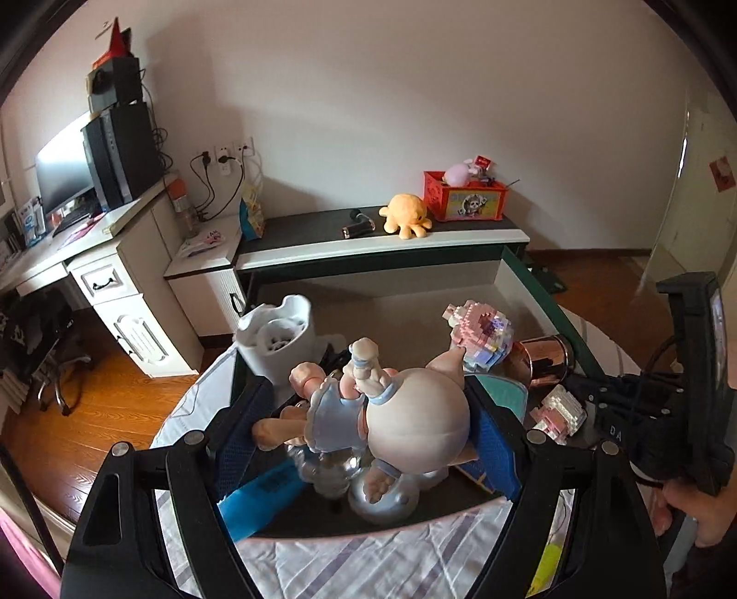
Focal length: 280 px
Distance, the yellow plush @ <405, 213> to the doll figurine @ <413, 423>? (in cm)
99.9
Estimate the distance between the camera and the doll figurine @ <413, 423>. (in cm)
7.6
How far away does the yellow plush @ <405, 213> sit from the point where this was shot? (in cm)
99.5
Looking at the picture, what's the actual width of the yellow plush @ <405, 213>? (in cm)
16.9
